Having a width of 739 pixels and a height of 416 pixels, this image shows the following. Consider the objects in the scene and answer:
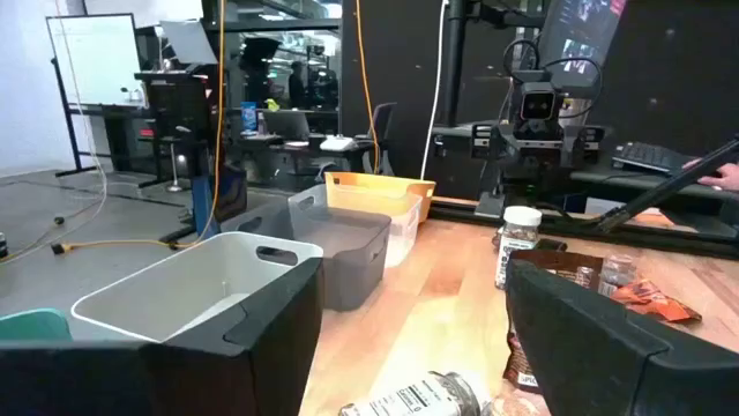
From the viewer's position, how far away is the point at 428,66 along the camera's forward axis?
75.68 inches

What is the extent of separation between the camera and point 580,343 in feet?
0.239

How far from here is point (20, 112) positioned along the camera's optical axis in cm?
365.7

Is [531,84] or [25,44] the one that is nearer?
[531,84]

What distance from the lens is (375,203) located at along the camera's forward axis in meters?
0.672

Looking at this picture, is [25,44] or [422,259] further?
[25,44]

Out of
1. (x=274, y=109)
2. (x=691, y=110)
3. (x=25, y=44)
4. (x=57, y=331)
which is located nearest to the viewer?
(x=57, y=331)

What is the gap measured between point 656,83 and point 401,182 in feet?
4.272

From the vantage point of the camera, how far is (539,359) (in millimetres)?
87

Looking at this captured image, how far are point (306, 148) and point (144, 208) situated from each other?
2061 millimetres

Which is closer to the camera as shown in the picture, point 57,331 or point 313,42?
point 57,331

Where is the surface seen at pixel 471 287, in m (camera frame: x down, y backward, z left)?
(0.101, -0.505, -0.134)

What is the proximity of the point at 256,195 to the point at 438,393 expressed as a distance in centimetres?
367.5

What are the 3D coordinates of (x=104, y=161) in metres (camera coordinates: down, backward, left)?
(-0.570, -4.151, 3.007)

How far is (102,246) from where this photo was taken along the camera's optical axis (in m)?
2.579

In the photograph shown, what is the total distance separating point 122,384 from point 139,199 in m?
4.217

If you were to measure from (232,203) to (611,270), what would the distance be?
2.852 metres

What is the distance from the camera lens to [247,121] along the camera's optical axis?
2.557 m

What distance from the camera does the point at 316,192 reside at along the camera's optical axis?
25.49 inches

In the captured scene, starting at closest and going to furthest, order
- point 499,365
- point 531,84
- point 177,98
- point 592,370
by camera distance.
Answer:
point 592,370, point 499,365, point 531,84, point 177,98

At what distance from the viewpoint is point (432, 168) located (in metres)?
1.273

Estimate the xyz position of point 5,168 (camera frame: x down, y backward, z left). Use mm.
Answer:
(-440, -3707, 3676)

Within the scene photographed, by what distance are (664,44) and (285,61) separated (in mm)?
2831
